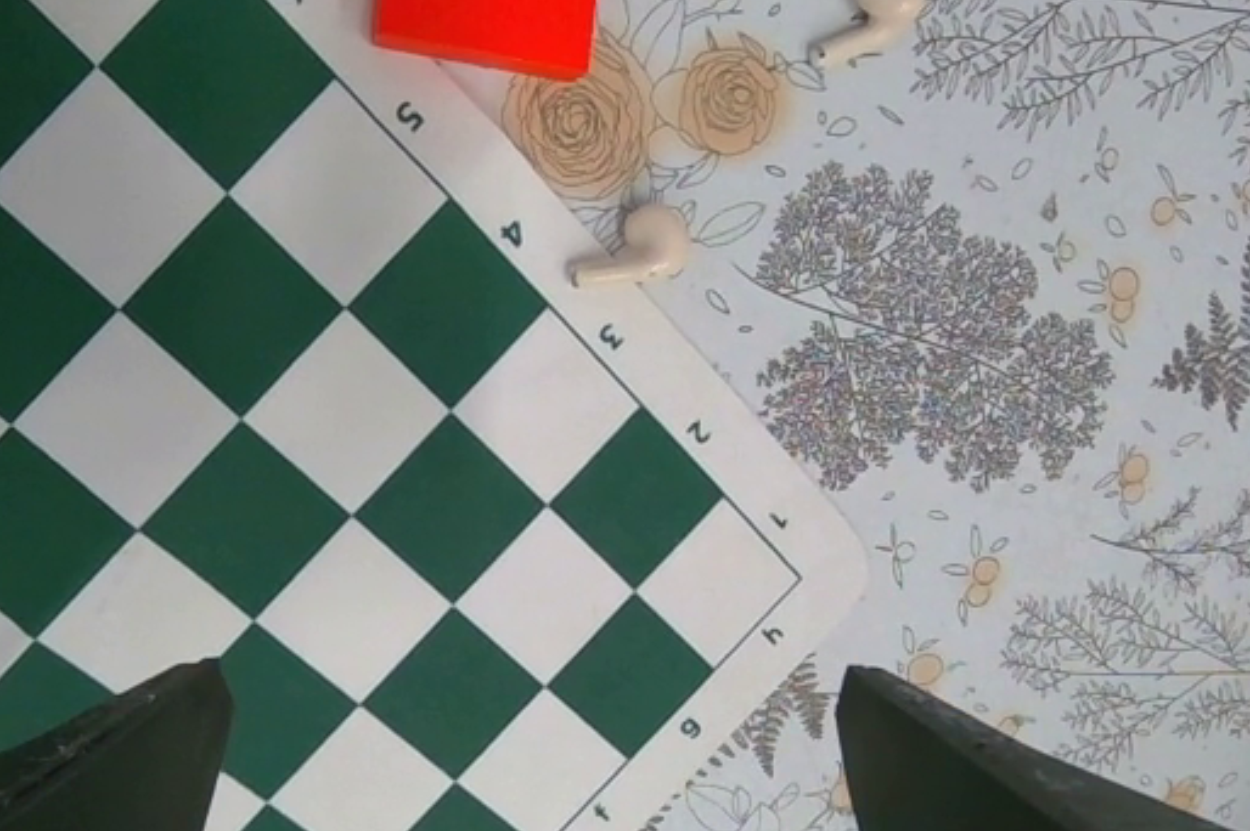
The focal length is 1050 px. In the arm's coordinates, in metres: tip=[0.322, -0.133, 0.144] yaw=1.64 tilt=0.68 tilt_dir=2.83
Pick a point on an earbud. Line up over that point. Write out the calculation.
Earbud: pixel (862, 40)
Going straight down, the gripper lands at: (387, 503)
Gap right in the image ≈ 0.126 m
Gap up in the image ≈ 0.118 m
Image right, in the arm's axes = (cos(yaw), sin(yaw)) = (cos(1.64), sin(1.64)) = (-0.069, 0.998)
Image up, in the arm's axes = (-sin(yaw), cos(yaw)) = (-0.998, -0.069)
Move = gap right × image right + gap up × image up = 0.126 × (-0.069, 0.998) + 0.118 × (-0.998, -0.069) = (-0.126, 0.118) m
New position = tip + move = (0.322, -0.133) + (-0.126, 0.118) = (0.196, -0.015) m
Distance to move = √((-0.126)² + 0.118²) = 0.173 m
Lined up before moving (within 0.02 m)? 0.173 ≥ 0.02, so no
